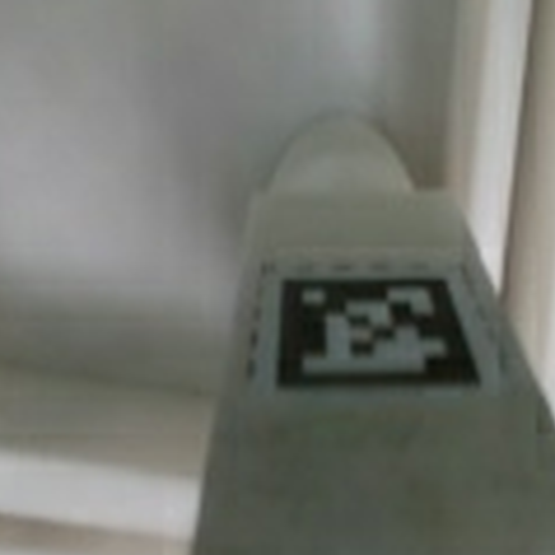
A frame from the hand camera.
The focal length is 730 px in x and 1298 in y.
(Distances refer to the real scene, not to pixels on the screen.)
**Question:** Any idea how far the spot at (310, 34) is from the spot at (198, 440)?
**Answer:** 2 in

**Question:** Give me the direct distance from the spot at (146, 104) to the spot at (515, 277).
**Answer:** 3 in

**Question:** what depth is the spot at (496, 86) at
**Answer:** 5 in

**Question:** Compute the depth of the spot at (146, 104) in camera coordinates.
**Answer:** 6 in

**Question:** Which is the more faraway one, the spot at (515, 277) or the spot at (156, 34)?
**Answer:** The spot at (156, 34)

